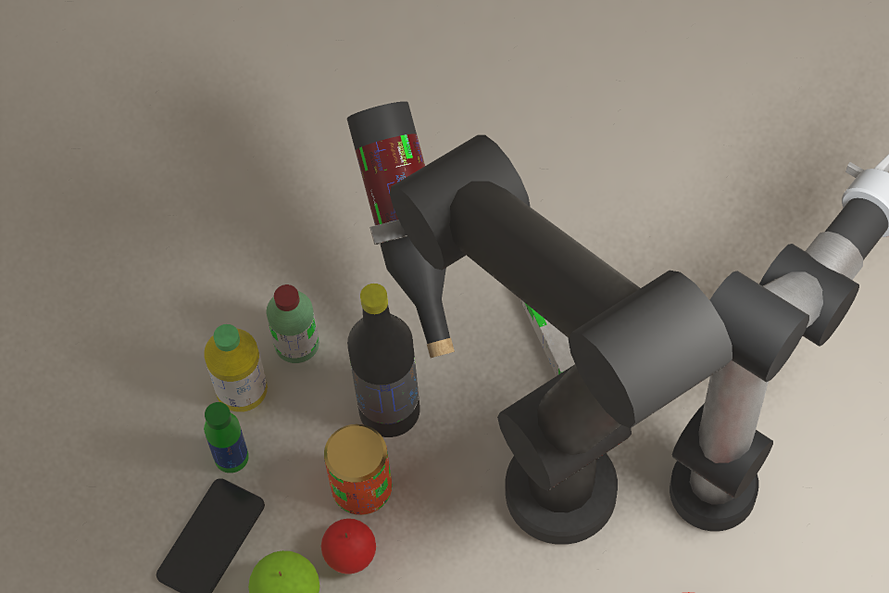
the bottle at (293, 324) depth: 8ft.
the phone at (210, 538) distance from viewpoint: 8ft.
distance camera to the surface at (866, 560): 8ft.
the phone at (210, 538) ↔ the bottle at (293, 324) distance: 1ft.
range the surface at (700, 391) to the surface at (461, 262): 1ft.
